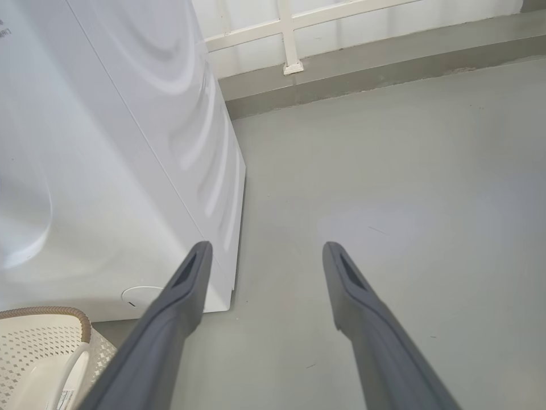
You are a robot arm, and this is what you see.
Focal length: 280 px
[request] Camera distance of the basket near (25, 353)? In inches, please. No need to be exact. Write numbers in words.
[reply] Eighteen inches
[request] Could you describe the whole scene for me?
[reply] A large white appliance with wavy molded side panels stands on a smooth grey floor, with part of a light-coloured perforated basket in front of it. Along the back runs a low grey ledge with a white railing fixed to it. Two dark grey gripper fingers come in from the bottom of the view.
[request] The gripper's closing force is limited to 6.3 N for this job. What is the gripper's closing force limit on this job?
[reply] 6.3 N
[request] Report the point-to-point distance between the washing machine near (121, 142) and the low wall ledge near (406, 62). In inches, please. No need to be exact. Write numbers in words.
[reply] Thirty-four inches
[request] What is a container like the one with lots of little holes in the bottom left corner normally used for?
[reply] Holding or carrying laundry
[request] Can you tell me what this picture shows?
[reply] A gripper's two grey fingers reach out over a plain grey floor beside a white appliance, with a perforated basket in the corner.
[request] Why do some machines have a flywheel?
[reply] A flywheel stores rotational energy and helps keep the machine's speed steady.
